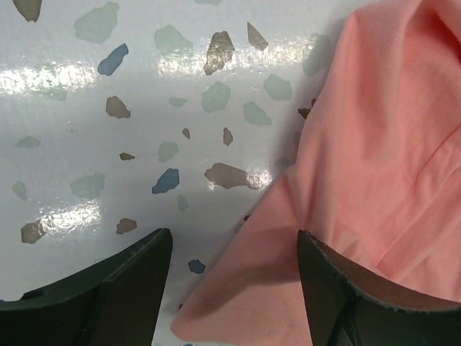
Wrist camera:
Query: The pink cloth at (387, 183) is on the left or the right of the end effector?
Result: Pretty sure it's right.
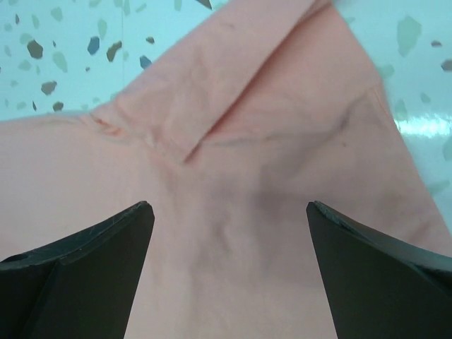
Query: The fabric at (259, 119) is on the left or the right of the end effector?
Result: Pretty sure it's right.
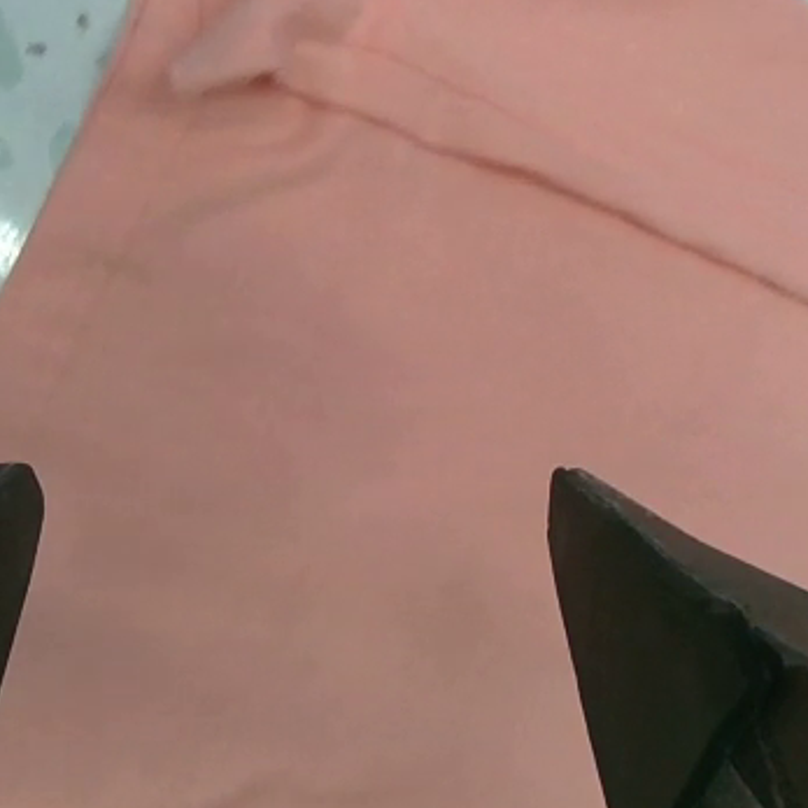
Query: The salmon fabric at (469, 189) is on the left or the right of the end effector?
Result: Pretty sure it's right.
